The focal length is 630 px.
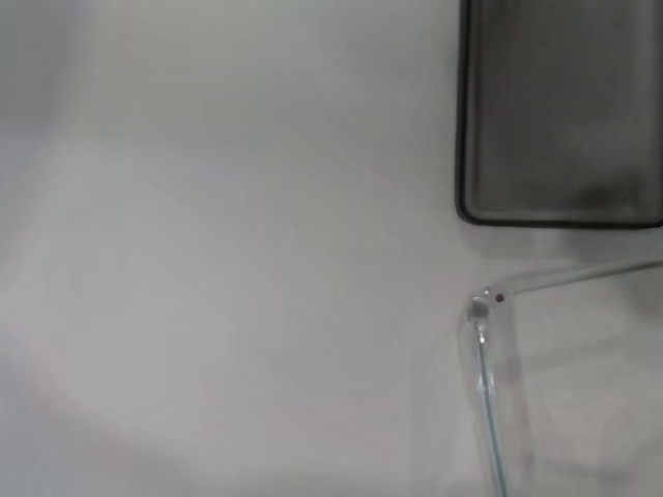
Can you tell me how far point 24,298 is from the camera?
0.774 ft

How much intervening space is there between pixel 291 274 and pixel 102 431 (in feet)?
0.29

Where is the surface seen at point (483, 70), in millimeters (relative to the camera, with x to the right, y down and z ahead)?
(52, -65, 227)

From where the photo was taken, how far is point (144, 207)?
0.24 m

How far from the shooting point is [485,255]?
0.750 ft

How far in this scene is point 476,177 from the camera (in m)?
0.23

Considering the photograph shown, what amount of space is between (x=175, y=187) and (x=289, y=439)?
0.10m

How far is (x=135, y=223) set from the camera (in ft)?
0.77

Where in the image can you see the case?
[565, 113]

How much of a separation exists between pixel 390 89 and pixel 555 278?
9.2 centimetres

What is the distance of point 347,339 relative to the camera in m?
0.23

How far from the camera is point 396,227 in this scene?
0.757 ft

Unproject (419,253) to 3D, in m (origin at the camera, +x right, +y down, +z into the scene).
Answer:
(0.030, 0.001, 0.230)

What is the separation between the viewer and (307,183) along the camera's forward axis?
0.767 feet

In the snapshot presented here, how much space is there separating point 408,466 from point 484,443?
0.092 feet
